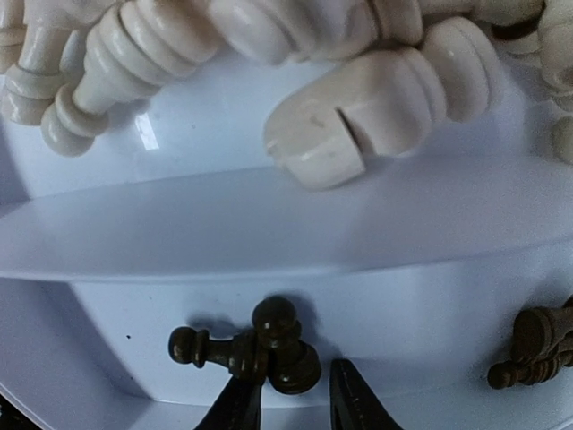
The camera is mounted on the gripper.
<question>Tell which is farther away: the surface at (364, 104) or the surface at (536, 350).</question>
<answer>The surface at (536, 350)</answer>
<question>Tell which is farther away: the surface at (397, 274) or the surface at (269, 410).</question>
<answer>The surface at (269, 410)</answer>
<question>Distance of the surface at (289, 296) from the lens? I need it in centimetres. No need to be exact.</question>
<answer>8 centimetres</answer>
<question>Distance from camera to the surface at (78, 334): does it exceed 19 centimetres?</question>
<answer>Nope</answer>
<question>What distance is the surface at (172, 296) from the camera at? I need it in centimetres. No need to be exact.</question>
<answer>8 centimetres</answer>
